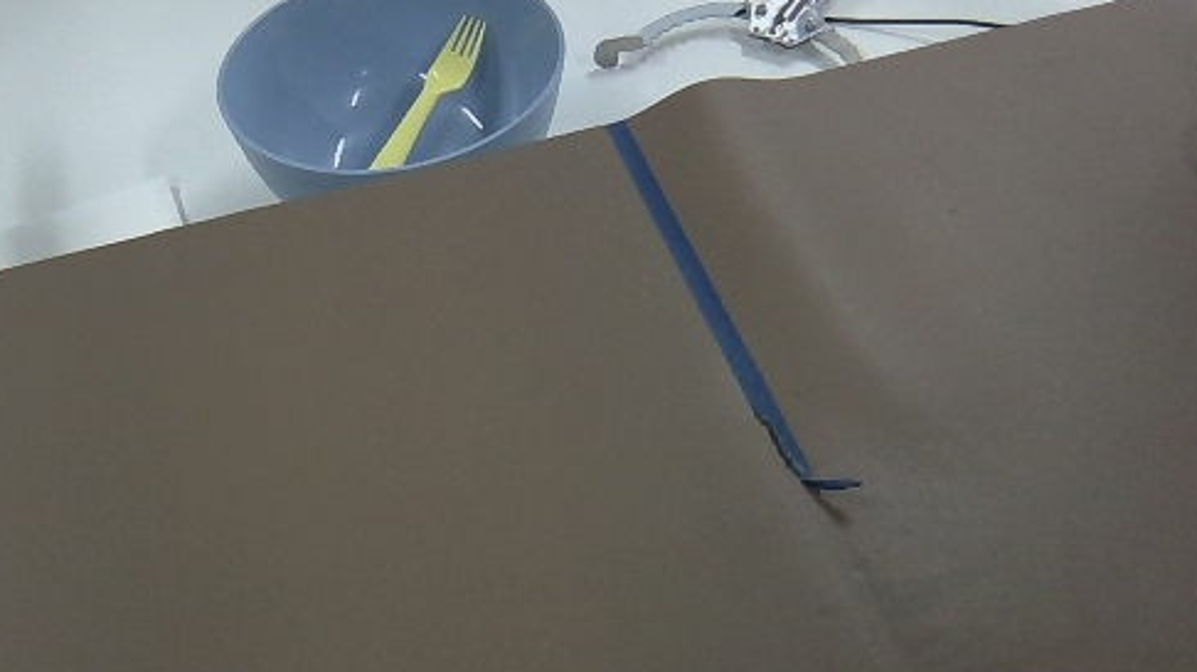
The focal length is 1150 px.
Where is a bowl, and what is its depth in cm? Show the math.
Location: (316, 82)
Edge pixels: (223, 112), (560, 27)
Size in pixels = sqrt((560 - 223)**2 + (112 - 27)**2) = 348 px
Real size ~ 19.4 cm
Depth = focal length * real size / size in pixels = 1150 * 19.4 / 348 = 64.1 cm
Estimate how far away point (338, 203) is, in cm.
56.0
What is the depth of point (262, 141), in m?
0.65
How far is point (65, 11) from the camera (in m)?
0.89
